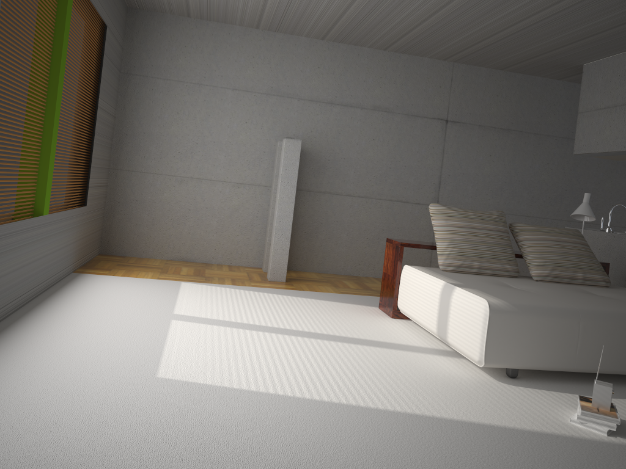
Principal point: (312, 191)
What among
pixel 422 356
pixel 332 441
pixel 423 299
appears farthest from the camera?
pixel 423 299

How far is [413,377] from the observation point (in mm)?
3427

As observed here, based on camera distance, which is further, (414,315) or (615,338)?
(414,315)

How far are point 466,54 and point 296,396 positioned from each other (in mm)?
5643

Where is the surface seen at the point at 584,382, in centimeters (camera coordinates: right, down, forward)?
(188, 132, 373)

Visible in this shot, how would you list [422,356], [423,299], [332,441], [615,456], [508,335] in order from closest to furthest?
[332,441] → [615,456] → [508,335] → [422,356] → [423,299]

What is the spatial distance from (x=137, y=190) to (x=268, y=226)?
68.3 inches

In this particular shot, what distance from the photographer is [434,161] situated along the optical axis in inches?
301

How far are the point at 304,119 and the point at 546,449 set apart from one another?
17.5 ft

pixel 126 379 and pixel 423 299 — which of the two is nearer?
pixel 126 379

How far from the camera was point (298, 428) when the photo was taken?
8.20 feet

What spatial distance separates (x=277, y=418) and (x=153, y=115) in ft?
16.9

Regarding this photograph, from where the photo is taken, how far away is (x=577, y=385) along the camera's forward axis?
11.9 ft

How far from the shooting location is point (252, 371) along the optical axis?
319cm

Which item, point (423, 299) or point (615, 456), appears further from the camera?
point (423, 299)

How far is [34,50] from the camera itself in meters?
4.22

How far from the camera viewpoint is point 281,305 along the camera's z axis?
5.08 m

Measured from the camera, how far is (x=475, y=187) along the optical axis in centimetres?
777

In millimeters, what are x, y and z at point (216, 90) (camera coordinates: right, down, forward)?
(-1264, -1322, 7052)

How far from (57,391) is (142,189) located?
14.8 feet

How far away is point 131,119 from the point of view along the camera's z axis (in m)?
6.86

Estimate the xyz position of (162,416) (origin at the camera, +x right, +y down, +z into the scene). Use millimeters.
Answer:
(-686, 1028, 2461)

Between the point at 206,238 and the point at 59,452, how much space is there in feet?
16.5
